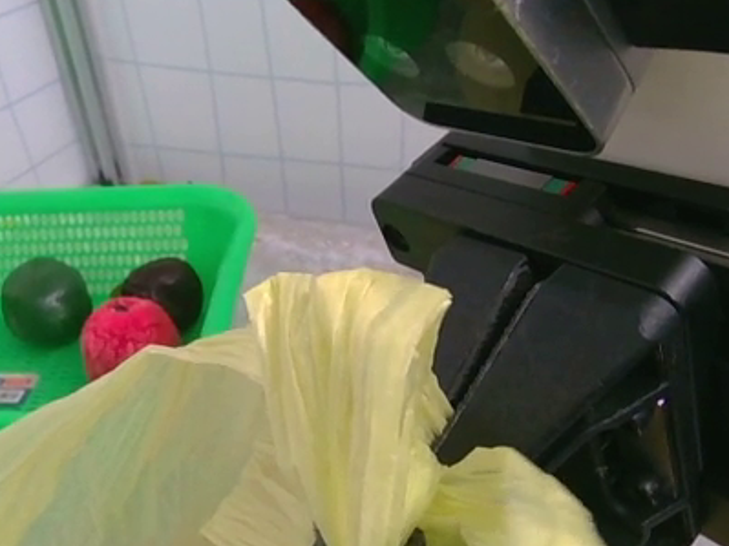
For the log: distance between the spot at pixel (165, 178) and the spot at pixel (711, 506)?
1) 50.1 cm
2) 129.3 cm
3) 31.1 cm
4) 80.4 cm
4) 80.4 cm
From the camera's point of view, which is nearer: the spot at pixel (711, 506) or the spot at pixel (421, 490)?
1) the spot at pixel (421, 490)
2) the spot at pixel (711, 506)
1) the spot at pixel (421, 490)
Find the distance between the spot at pixel (37, 304) and the camera.
1) 97.8 cm
2) 52.0 cm
2) 52.0 cm
Can you tell if the spot at pixel (165, 178) is more than 40 cm away from the camera?
1) Yes
2) No
1) Yes
Please tell me the depth of the spot at pixel (603, 490) as seen from the camera.
1) 12.4 cm
2) 18.1 cm
3) 26.6 cm
1) 12.4 cm
